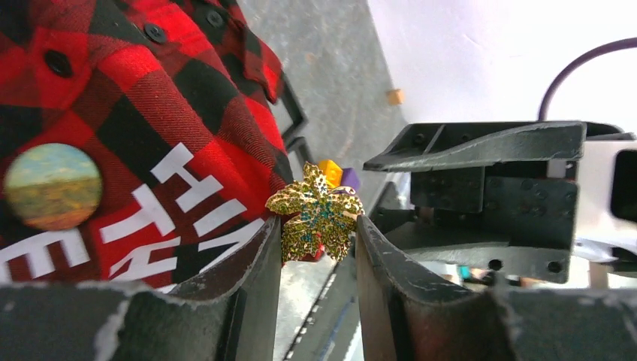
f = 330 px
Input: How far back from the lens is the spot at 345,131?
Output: 21.0in.
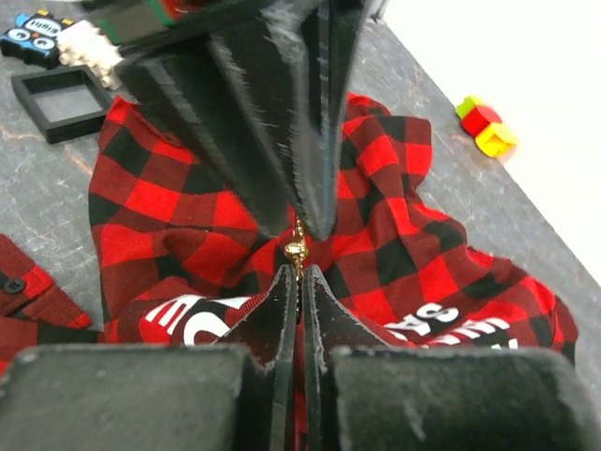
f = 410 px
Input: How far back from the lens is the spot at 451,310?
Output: 14.2in.
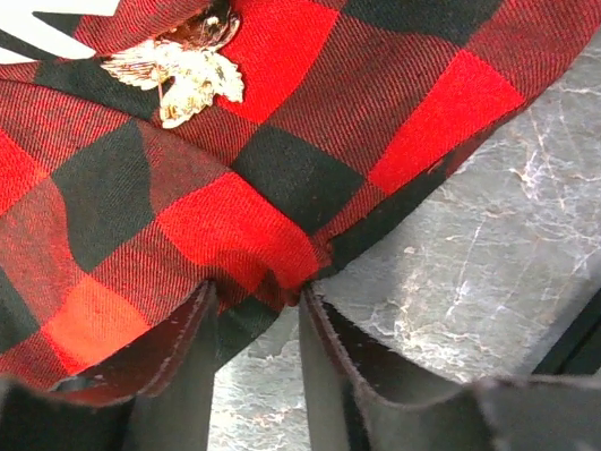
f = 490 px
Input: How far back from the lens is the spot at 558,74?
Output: 4.9in.
